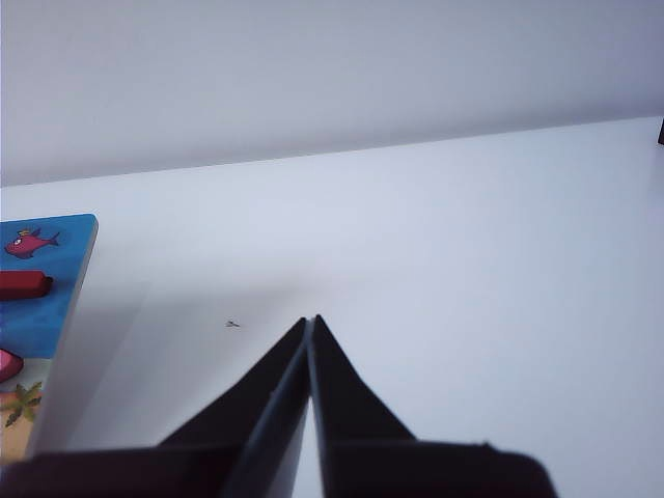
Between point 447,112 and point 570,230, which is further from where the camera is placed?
point 447,112

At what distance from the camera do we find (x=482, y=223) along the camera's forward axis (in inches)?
15.20

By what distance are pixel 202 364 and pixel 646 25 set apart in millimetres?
604

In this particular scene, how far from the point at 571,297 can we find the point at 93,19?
1.655 ft

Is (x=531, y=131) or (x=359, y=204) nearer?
(x=359, y=204)

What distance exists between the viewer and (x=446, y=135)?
595mm

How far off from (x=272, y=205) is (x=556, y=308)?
26.4 cm

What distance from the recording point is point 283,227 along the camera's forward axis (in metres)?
0.409

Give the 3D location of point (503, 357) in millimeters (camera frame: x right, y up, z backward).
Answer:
(90, -60, -258)

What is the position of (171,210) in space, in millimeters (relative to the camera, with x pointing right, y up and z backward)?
(-162, 36, -460)

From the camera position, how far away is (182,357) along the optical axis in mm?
278

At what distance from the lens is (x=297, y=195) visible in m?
0.465

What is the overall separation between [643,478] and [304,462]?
0.144 meters

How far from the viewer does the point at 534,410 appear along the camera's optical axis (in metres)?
0.228

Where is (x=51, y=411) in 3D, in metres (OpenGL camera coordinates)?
(-0.152, -0.087, -0.251)

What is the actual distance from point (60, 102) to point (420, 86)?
0.407m

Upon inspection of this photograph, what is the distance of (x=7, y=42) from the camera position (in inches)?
18.89

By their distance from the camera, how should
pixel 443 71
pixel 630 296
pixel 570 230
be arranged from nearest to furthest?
1. pixel 630 296
2. pixel 570 230
3. pixel 443 71

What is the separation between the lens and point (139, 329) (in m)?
0.304

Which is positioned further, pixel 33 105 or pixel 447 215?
pixel 33 105

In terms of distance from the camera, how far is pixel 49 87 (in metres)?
0.514

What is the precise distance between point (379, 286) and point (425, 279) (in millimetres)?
33

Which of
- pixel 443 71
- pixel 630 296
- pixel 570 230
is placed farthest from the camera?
pixel 443 71
